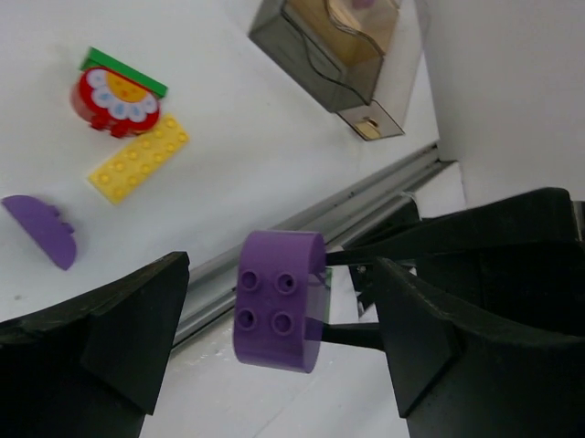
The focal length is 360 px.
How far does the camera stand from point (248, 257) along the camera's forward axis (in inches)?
6.15

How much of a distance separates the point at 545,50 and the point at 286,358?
676 millimetres

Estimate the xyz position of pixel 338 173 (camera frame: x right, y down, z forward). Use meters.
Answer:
(0.065, -0.068, 0.504)

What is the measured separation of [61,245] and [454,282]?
0.264 m

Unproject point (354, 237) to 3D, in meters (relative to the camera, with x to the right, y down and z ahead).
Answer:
(0.090, 0.022, 0.523)

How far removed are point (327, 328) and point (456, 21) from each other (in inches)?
27.05

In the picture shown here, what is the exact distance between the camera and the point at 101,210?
304 millimetres

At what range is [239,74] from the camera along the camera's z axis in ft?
1.293

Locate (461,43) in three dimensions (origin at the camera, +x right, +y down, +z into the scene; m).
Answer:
(0.311, -0.331, 0.655)

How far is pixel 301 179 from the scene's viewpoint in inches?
17.99

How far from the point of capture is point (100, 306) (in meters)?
0.087

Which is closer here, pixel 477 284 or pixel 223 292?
pixel 477 284

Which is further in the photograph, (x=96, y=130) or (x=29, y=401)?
(x=96, y=130)

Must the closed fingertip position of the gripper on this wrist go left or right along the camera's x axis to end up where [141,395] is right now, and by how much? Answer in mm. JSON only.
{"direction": "left", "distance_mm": 38}

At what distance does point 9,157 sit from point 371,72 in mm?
400

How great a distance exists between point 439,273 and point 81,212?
275 millimetres

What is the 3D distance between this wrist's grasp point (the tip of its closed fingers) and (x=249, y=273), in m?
0.014

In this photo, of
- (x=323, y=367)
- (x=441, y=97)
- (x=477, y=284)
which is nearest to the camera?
(x=477, y=284)

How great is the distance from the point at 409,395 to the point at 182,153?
0.311 m

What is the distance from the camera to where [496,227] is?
0.491ft

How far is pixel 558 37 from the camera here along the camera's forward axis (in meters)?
0.555

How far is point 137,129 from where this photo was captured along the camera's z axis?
29.4 cm

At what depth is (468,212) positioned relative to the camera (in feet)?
0.519

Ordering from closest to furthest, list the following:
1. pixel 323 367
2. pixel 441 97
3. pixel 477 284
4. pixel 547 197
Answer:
pixel 547 197
pixel 477 284
pixel 323 367
pixel 441 97

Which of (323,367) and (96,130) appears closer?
(96,130)

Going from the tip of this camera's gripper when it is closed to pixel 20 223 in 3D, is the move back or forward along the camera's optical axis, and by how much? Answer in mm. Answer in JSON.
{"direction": "forward", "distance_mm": 94}

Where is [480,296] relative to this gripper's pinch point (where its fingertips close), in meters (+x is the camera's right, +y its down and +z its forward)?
(0.098, 0.020, 0.025)
